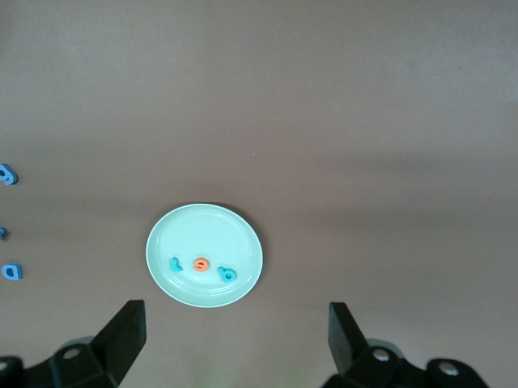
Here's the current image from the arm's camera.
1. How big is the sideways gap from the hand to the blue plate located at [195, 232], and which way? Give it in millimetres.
Looks like 98 mm left.
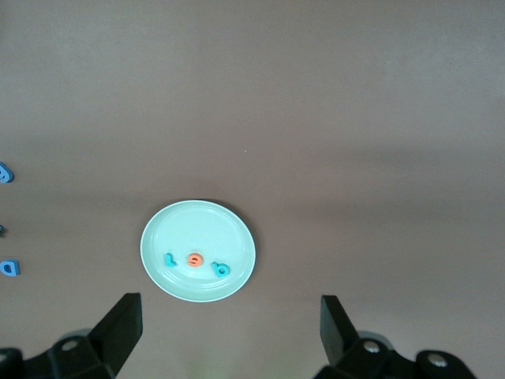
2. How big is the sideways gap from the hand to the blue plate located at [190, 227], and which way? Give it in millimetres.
Looks like 97 mm left.
